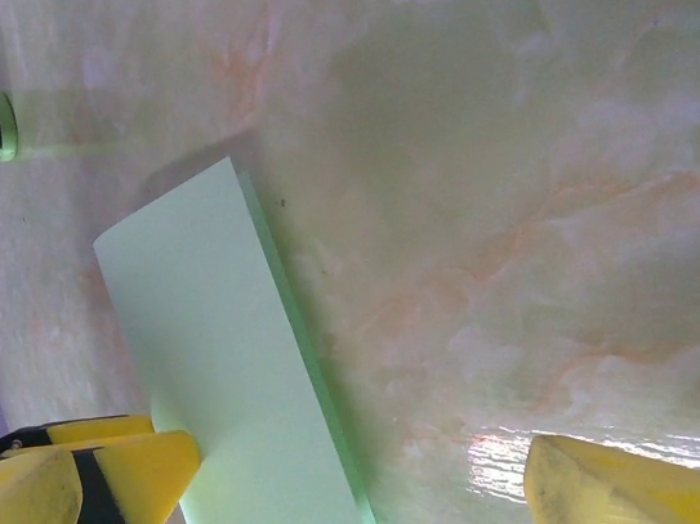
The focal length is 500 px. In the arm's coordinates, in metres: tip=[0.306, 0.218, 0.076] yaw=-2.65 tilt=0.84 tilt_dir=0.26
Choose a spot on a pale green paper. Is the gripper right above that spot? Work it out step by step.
Pale green paper: pixel (271, 510)
Going straight down, the gripper lands at: (471, 361)
Offset right in the image ≈ -0.058 m
Offset up in the image ≈ -0.069 m
Image right, in the arm's axes = (cos(yaw), sin(yaw)) = (cos(-2.65), sin(-2.65)) = (-0.882, -0.472)
Image up, in the arm's axes = (-sin(yaw), cos(yaw)) = (0.472, -0.882)
Move = offset right · image right + offset up · image up = -0.058 · (-0.882, -0.472) + (-0.069) · (0.472, -0.882) = (0.019, 0.088) m
Goal = tip + move = (0.306, 0.218) + (0.019, 0.088) = (0.325, 0.306) m
Length of the move = √(0.019² + 0.088²) = 0.090 m
Lined up (within 0.02 m)? 0.090 ≥ 0.02, so no
